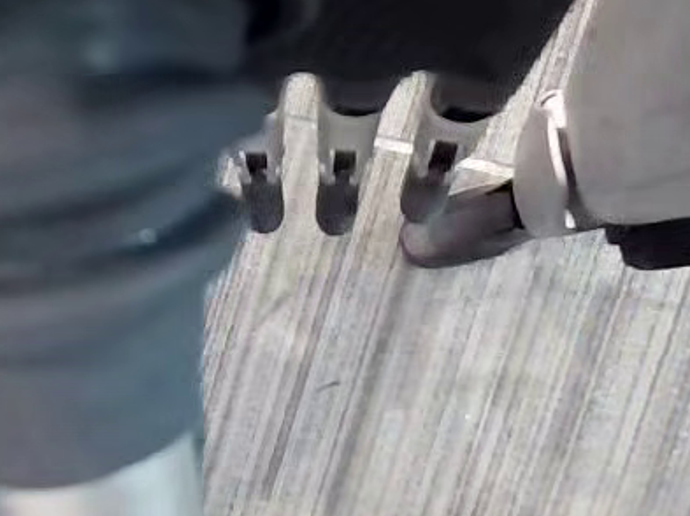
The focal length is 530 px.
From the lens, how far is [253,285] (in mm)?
563

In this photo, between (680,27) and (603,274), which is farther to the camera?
(603,274)

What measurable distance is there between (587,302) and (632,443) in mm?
136

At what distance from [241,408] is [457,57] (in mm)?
527

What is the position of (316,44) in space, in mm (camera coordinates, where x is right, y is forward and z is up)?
(-3, 65, 25)

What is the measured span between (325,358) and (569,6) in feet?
1.597

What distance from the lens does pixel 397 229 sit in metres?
0.544

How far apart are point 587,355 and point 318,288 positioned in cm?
26.9

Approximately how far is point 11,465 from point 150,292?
0.076ft

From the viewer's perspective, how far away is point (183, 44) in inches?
1.66

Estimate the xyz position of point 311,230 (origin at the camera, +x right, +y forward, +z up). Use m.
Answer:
(-0.036, 0.559, 0.028)

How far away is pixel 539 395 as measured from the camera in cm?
50.7

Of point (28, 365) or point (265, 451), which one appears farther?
point (265, 451)

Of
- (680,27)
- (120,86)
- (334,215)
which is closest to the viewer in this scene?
(120,86)

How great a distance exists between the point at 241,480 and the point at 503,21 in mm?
558

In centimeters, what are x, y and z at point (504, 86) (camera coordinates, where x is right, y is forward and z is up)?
(2.8, 9.6, 3.0)

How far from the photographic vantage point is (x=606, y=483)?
1.610 ft

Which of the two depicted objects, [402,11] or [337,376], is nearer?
[402,11]

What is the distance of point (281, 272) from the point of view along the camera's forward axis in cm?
55.9

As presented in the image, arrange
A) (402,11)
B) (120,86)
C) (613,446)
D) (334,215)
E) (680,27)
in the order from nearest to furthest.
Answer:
(120,86) → (402,11) → (680,27) → (334,215) → (613,446)

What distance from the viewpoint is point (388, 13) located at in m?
0.062

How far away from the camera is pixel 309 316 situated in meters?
0.549

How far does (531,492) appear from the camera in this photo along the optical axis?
49.9 centimetres
